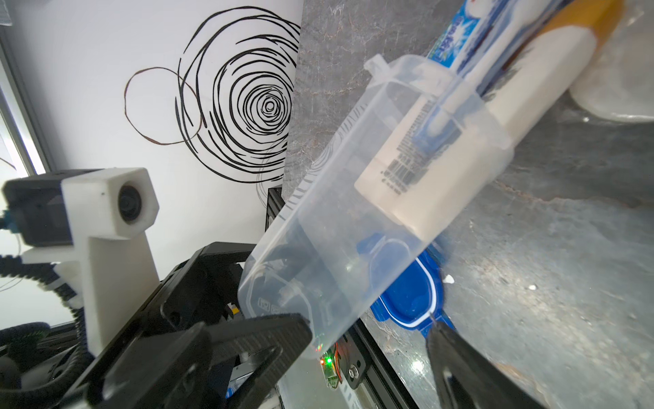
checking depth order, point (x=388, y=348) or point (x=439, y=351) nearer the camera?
point (x=439, y=351)
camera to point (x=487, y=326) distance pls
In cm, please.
17.1
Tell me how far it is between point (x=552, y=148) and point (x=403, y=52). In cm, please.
14.1
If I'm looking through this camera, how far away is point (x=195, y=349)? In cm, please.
8.1
